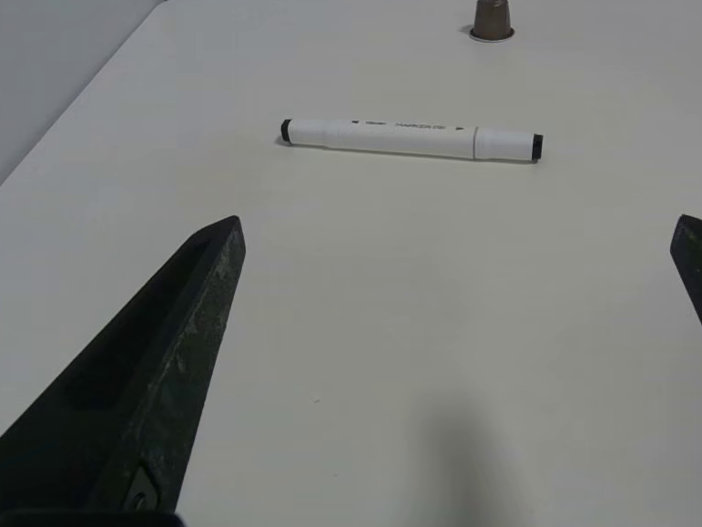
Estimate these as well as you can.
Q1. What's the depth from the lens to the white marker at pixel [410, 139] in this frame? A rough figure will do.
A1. Roughly 37 cm from the viewpoint.

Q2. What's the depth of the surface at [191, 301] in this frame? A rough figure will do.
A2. Roughly 10 cm from the viewpoint.

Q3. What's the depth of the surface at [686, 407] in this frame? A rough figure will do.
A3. Roughly 23 cm from the viewpoint.

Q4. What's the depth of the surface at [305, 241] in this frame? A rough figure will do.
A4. Roughly 33 cm from the viewpoint.

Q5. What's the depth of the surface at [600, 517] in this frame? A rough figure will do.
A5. Roughly 21 cm from the viewpoint.

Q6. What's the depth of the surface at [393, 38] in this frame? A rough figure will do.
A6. Roughly 51 cm from the viewpoint.

